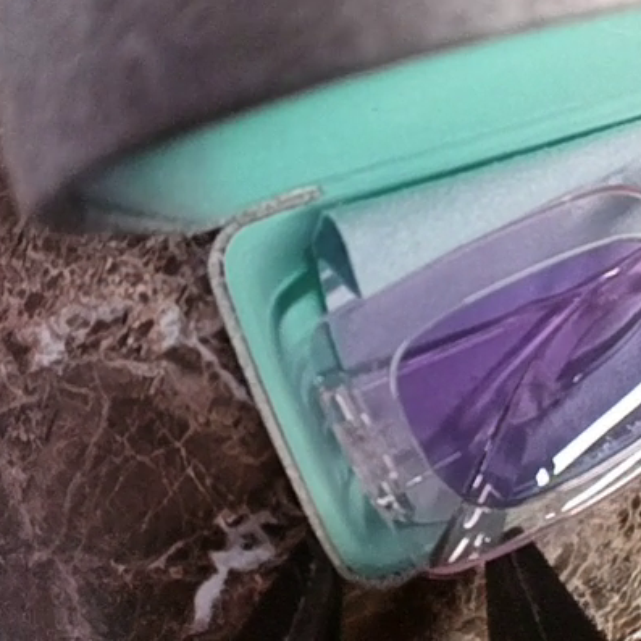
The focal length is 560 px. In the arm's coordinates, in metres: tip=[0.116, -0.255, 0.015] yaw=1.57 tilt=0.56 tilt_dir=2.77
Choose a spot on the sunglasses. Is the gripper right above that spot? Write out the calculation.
Sunglasses: pixel (594, 352)
Spot straight below the gripper: (408, 536)
Gap right in the picture ≈ 0.021 m
Gap up in the picture ≈ 0.037 m
Picture right, in the arm's axes = (cos(yaw), sin(yaw)) = (cos(1.57), sin(1.57)) = (0.001, 1.000)
Picture up, in the arm's axes = (-sin(yaw), cos(yaw)) = (-1.000, 0.001)
Move = gap right × picture right + gap up × picture up = 0.021 × (0.001, 1.000) + 0.037 × (-1.000, 0.001) = (-0.037, 0.021) m
New position = tip + move = (0.116, -0.255) + (-0.037, 0.021) = (0.079, -0.234) m
Distance to move = √((-0.037)² + 0.021²) = 0.043 m
Lined up (within 0.02 m)? 0.043 ≥ 0.02, so no
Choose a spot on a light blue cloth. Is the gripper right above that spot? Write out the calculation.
Light blue cloth: pixel (433, 230)
Spot straight below the gripper: (408, 536)
Gap right in the picture ≈ -0.001 m
Gap up in the picture ≈ 0.056 m
Picture right, in the arm's axes = (cos(yaw), sin(yaw)) = (cos(1.57), sin(1.57)) = (0.001, 1.000)
Picture up, in the arm's axes = (-sin(yaw), cos(yaw)) = (-1.000, 0.001)
Move = gap right × picture right + gap up × picture up = -0.001 × (0.001, 1.000) + 0.056 × (-1.000, 0.001) = (-0.056, -0.001) m
New position = tip + move = (0.116, -0.255) + (-0.056, -0.001) = (0.060, -0.256) m
Distance to move = √((-0.056)² + (-0.001)²) = 0.056 m
Lined up (within 0.02 m)? 0.056 ≥ 0.02, so no
